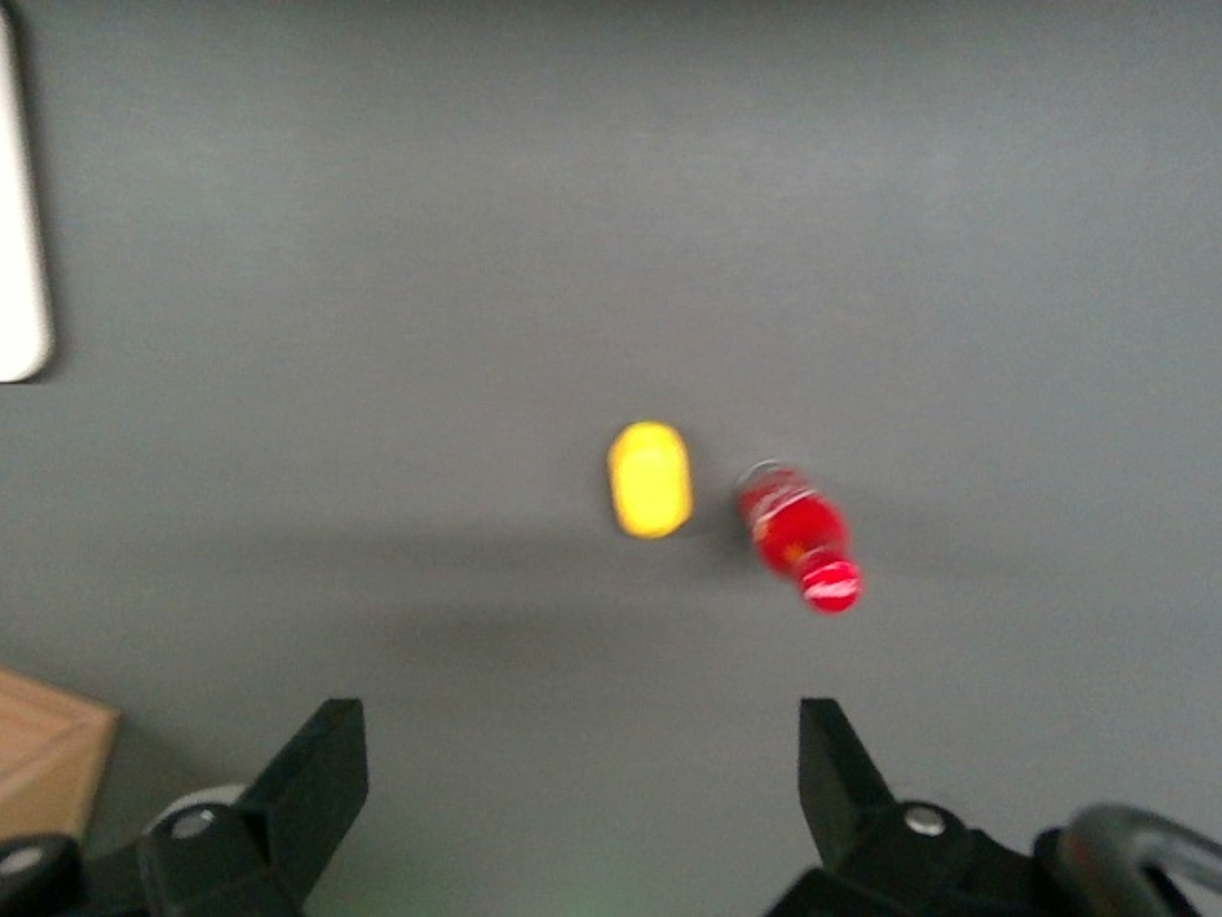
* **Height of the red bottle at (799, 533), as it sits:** 18.5 centimetres
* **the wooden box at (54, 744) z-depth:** 53.6 centimetres
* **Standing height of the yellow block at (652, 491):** 4.6 centimetres
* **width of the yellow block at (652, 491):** 5.4 centimetres
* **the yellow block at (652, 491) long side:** 7.8 centimetres
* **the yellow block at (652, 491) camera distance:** 48.7 centimetres
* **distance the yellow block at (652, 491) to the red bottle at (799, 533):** 12.5 centimetres
